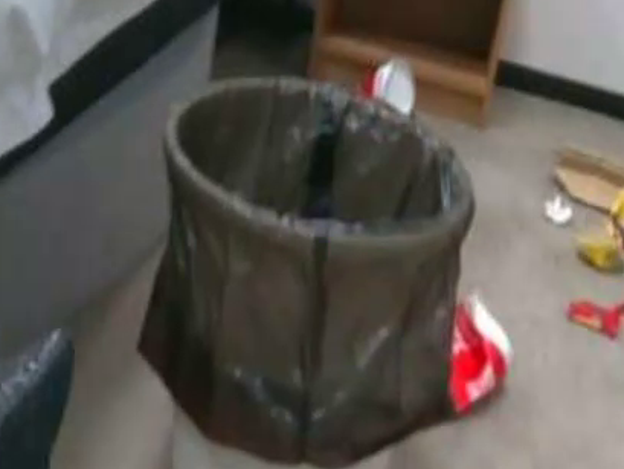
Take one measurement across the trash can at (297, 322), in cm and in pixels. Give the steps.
Real span ≈ 23.9 cm
Edges: (149, 307), (451, 339)
Apparent span = √((451 - 149)² + (339 - 307)²) = 304 px
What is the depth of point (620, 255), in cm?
117.2
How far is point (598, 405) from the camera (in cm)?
91.2
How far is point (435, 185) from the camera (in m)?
0.64
